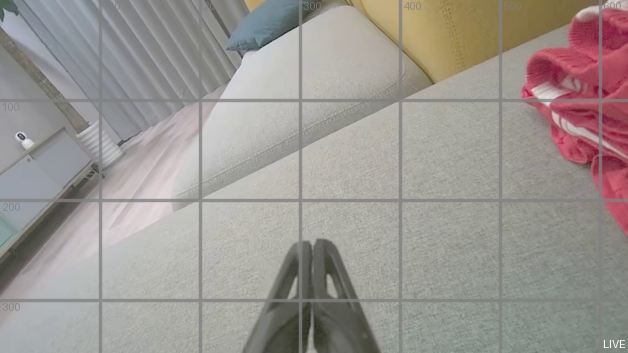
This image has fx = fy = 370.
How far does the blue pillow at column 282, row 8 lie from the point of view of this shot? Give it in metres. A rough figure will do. 1.71 m.
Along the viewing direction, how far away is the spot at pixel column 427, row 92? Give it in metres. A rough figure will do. 0.46 m.
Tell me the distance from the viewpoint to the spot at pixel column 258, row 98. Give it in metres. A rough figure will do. 0.86 m.
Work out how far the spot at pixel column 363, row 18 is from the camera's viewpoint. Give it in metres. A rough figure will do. 1.19 m.
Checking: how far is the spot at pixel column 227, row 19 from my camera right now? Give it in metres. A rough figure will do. 3.66 m.
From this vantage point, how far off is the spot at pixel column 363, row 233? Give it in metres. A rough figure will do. 0.27 m.
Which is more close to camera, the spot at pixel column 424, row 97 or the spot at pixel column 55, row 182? The spot at pixel column 424, row 97.
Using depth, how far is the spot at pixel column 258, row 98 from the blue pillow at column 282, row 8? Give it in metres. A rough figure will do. 1.02 m.
